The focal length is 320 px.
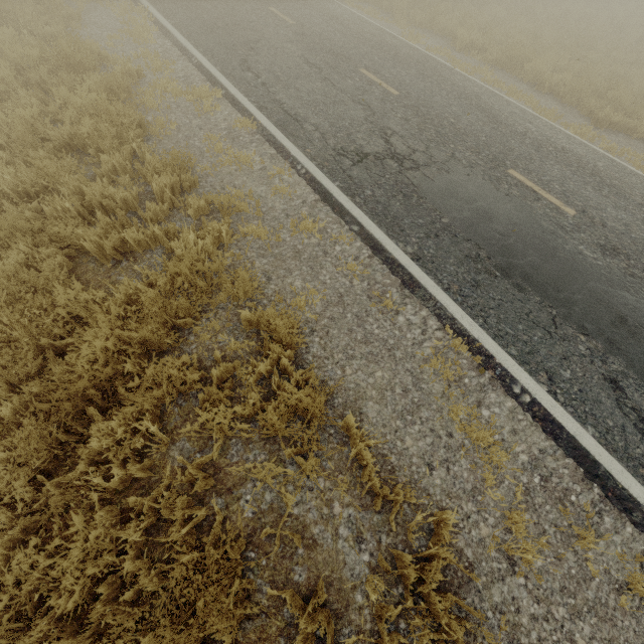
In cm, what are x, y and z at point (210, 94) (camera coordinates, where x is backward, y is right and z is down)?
(-707, -244, -500)

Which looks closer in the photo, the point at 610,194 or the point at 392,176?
the point at 392,176

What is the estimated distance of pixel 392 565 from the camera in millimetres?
2809

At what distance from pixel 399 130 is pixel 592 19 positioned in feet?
62.4

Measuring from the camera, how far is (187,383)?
10.5 feet

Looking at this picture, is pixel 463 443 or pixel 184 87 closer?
pixel 463 443

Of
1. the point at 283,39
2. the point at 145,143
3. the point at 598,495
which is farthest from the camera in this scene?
the point at 283,39

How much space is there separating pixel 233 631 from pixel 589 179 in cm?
930

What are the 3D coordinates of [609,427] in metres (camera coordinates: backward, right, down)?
(-3.64, 3.24, 1.19)

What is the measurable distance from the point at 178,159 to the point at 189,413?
3.95 meters

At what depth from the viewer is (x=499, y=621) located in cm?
269

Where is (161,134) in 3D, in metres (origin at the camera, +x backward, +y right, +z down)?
(-6.09, -3.03, -3.55)

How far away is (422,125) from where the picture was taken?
7.13 meters

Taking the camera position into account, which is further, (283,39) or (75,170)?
(283,39)

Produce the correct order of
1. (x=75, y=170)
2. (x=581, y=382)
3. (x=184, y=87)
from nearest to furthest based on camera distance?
(x=581, y=382) → (x=75, y=170) → (x=184, y=87)

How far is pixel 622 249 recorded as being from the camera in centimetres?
545

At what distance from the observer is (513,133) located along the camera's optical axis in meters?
7.59

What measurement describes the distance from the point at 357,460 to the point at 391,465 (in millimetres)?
354

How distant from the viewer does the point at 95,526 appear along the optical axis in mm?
2531

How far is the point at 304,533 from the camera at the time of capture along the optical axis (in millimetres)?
2857

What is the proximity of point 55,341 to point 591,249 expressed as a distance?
775 cm

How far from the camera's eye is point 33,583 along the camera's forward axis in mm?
2381

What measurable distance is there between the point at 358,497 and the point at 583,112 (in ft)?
41.7
